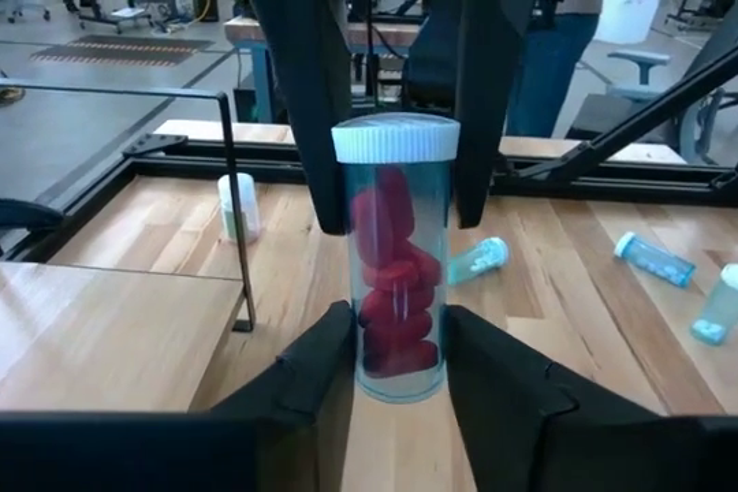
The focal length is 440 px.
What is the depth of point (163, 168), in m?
0.535
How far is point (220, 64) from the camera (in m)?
3.785
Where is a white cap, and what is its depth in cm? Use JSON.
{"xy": [386, 137], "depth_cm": 8.2}
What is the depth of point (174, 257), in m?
0.409
